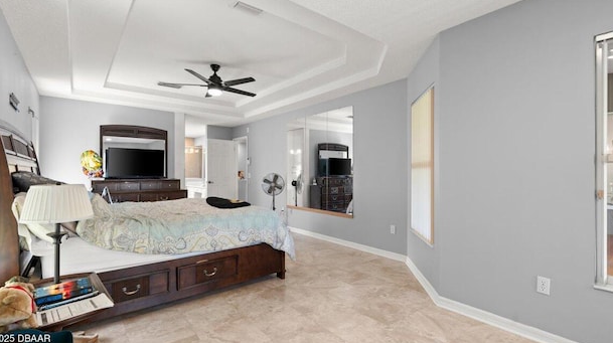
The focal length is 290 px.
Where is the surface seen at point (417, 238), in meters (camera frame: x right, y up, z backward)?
(1.33, -0.81, -3.51)

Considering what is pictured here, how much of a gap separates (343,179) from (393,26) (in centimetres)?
271

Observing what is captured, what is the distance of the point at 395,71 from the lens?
374 centimetres

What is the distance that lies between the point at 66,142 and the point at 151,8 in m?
3.73

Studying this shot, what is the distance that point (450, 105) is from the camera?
2660 mm

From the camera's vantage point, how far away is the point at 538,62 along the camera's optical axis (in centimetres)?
217

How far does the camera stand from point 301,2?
2.21m

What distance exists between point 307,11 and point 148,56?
2.38m

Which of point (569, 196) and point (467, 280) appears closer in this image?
point (569, 196)

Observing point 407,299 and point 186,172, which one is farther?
point 186,172

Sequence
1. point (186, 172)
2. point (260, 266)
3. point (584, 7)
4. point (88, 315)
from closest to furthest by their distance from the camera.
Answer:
point (88, 315)
point (584, 7)
point (260, 266)
point (186, 172)

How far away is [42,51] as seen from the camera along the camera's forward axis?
3089 millimetres

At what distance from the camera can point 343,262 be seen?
3959mm

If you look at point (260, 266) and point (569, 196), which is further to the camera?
point (260, 266)

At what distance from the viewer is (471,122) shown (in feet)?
8.26

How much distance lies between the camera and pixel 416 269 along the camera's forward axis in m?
3.46

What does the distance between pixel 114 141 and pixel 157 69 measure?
6.67 ft

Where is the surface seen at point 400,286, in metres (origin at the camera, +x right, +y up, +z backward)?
(1.00, -1.23, -3.13)

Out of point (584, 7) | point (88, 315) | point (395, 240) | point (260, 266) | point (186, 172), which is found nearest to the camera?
point (88, 315)

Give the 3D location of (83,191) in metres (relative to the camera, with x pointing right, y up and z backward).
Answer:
(-1.31, -0.12, -1.70)

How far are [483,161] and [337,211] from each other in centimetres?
285

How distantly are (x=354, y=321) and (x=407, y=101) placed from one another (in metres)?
2.87

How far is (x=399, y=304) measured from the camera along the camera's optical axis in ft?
8.85
